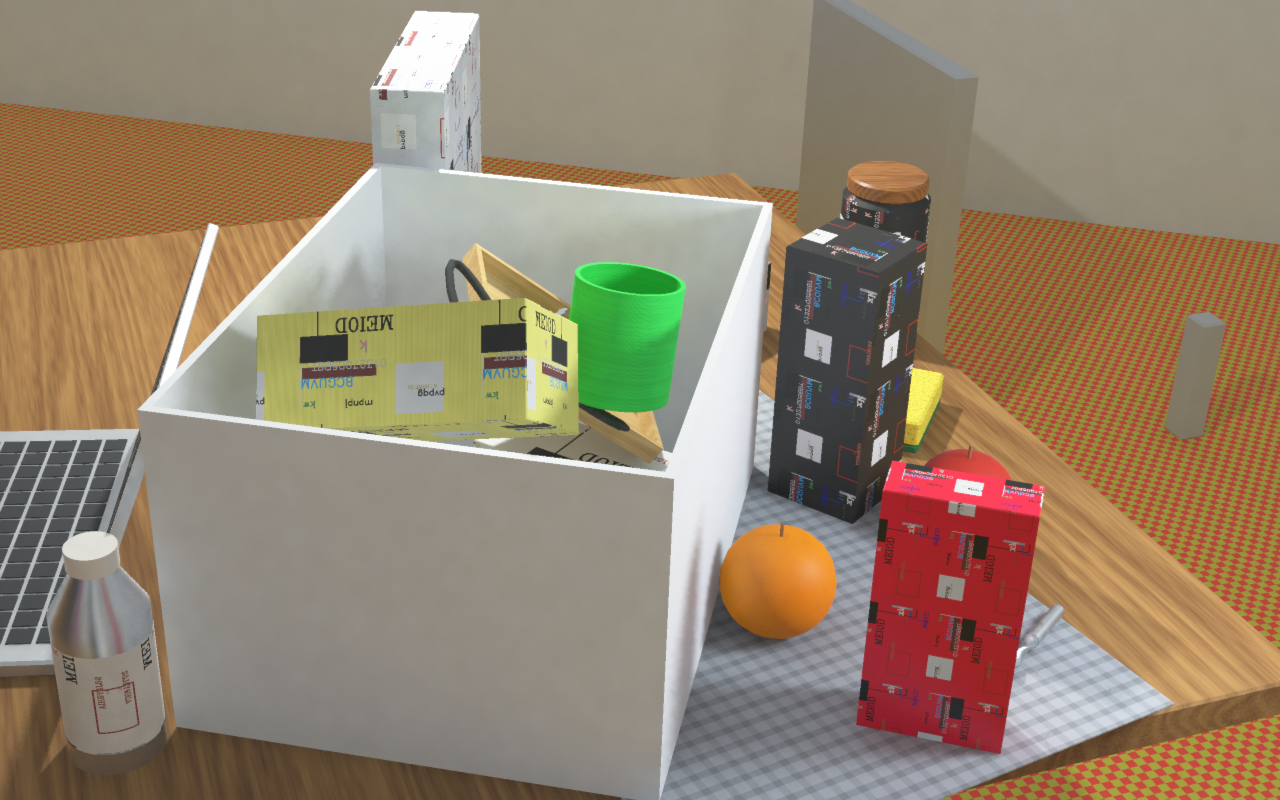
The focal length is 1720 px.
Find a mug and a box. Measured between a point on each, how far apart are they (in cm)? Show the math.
Mug: at (626, 335), depth ~ 106.4 cm
Box: at (422, 370), depth ~ 98.4 cm
Gap across the image ~ 11.8 cm
Depth gap = 106.4 - 98.4 = 8.0 cm
Total distance = sqrt(gap across the image**2 + depth gap**2) = sqrt(11.8**2 + 8.0**2) = 14.3 cm
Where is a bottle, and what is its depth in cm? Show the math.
Pixel: (105, 660)
Opposite edges: (53, 659), (155, 645)
Span in pixels = sqrt((155 - 53)**2 + (659 - 645)**2) = 103 px
Actual span ~ 5.6 cm
Distance = focal length * actual span / span in pixels = 1720 * 5.6 / 103 = 93.5 cm
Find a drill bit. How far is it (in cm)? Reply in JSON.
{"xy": [1039, 631], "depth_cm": 115.1}
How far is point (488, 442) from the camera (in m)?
1.211
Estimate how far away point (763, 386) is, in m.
1.472
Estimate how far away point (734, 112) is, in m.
4.013
